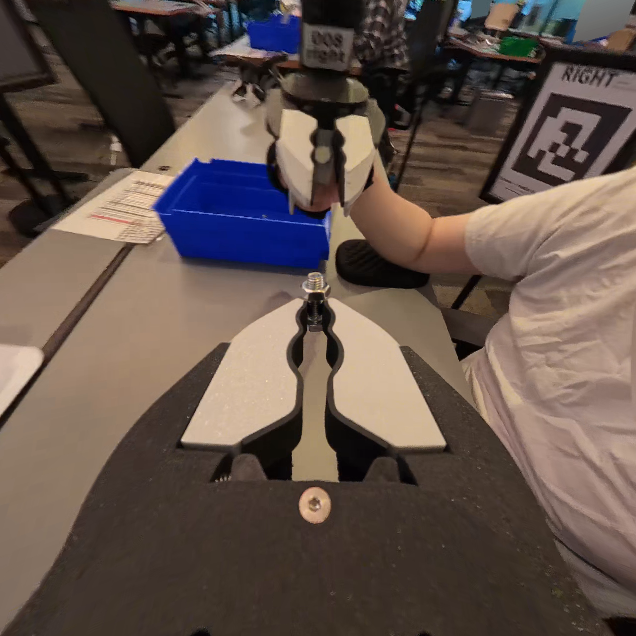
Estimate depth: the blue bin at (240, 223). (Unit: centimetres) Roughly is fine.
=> roughly 43 cm
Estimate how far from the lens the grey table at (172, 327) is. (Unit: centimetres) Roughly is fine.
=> roughly 40 cm
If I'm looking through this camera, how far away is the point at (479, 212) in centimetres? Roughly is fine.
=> roughly 41 cm
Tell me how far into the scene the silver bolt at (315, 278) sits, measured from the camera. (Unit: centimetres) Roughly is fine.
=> roughly 13 cm
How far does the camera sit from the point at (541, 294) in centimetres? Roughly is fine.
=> roughly 35 cm
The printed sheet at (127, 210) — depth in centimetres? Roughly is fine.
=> roughly 58 cm
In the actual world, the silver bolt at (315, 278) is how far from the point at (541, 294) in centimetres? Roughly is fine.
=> roughly 36 cm
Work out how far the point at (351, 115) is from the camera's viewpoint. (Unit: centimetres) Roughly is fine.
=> roughly 21 cm
